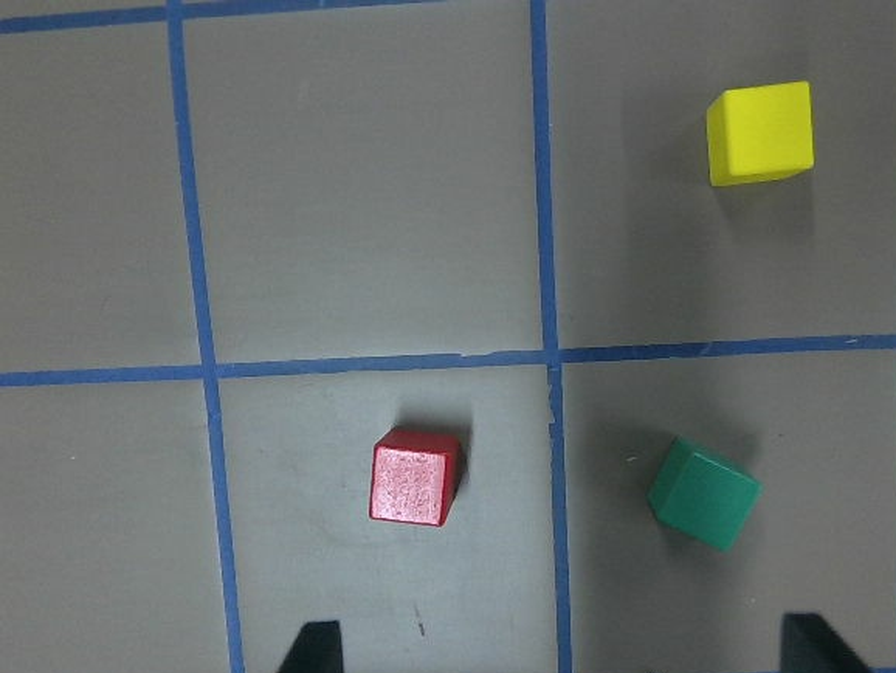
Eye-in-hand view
Nudge the red block located at (414, 464) a little rightward in the picture: are the yellow cube located at (760, 127) and the red block located at (414, 464) then further apart or closer together?
Answer:
closer together
If the red block located at (414, 464) tows the yellow cube located at (760, 127) behind it, which way is the pair heading in the image, left or right?
Answer:
left
